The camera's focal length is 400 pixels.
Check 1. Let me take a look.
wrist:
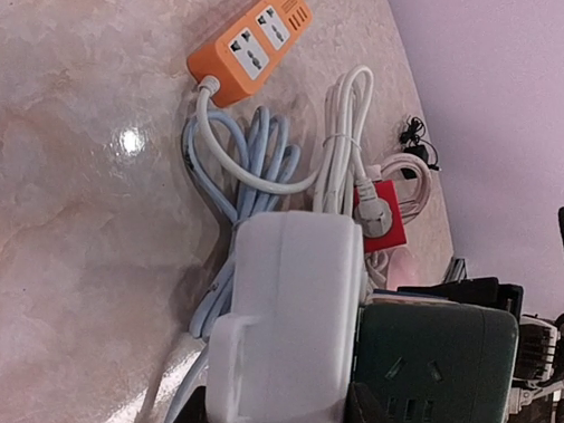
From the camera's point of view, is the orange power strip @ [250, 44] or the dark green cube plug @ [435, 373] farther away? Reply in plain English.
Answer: The orange power strip is farther.
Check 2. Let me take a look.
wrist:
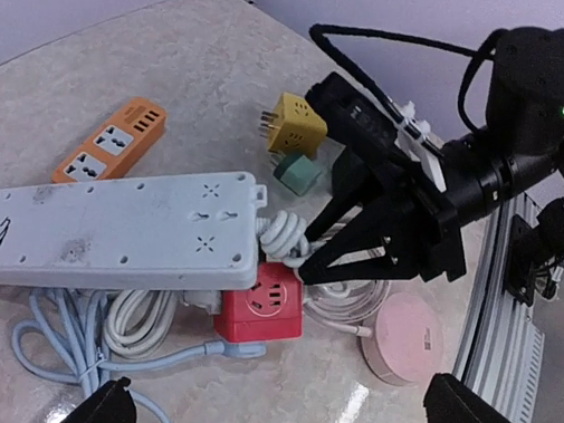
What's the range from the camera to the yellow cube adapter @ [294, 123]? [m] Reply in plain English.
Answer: 0.479m or so.
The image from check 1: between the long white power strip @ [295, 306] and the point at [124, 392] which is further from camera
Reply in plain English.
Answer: The point at [124, 392], I'd say.
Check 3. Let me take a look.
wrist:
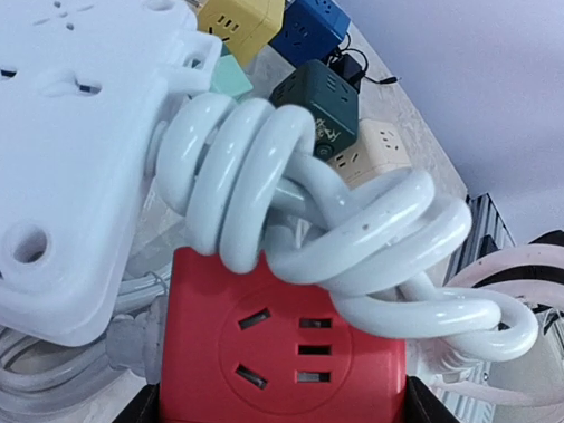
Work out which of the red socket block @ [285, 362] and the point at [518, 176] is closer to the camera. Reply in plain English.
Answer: The red socket block @ [285, 362] is in front.
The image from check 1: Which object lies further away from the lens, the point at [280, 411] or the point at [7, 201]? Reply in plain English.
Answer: The point at [7, 201], it's more distant.
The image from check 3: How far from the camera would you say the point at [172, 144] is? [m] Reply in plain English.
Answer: 0.070m.
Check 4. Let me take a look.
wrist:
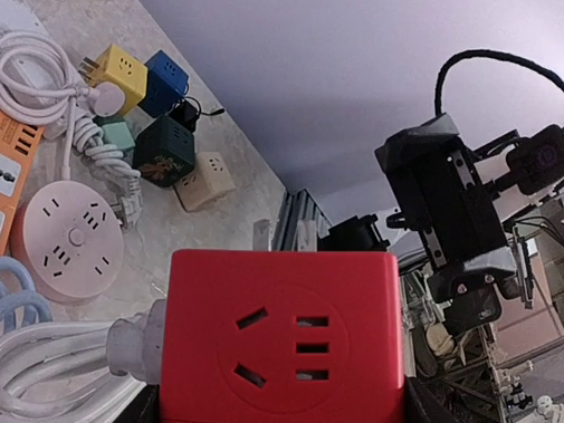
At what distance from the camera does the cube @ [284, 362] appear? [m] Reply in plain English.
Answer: 0.084m, roughly.
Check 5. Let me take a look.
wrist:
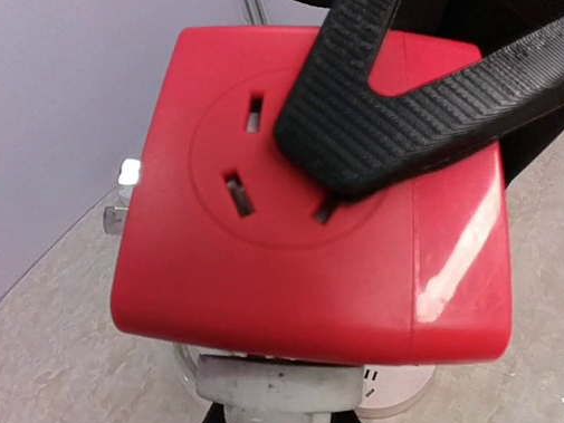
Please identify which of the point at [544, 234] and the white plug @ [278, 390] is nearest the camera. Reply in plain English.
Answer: Closer: the white plug @ [278, 390]
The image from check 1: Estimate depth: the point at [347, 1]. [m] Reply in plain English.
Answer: I'd estimate 0.523m.
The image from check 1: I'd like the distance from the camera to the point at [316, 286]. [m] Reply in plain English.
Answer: I'd estimate 0.090m.
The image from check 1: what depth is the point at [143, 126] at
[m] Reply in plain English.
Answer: About 0.236m.
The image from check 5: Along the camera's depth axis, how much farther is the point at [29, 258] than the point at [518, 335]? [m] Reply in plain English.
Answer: About 0.234m further away.
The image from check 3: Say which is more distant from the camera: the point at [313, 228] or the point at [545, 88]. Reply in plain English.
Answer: The point at [545, 88] is the more distant one.
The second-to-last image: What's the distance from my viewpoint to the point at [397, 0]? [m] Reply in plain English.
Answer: Roughly 0.631m from the viewpoint.
